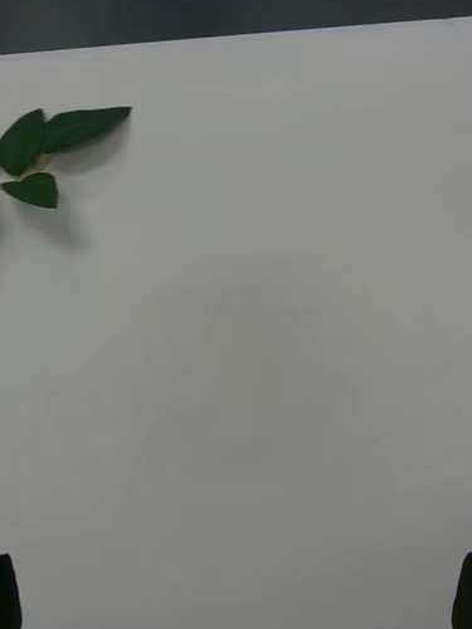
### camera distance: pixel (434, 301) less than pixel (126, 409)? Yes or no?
No.

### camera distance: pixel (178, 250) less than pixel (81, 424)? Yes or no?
No.

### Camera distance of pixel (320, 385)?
About 306 mm.

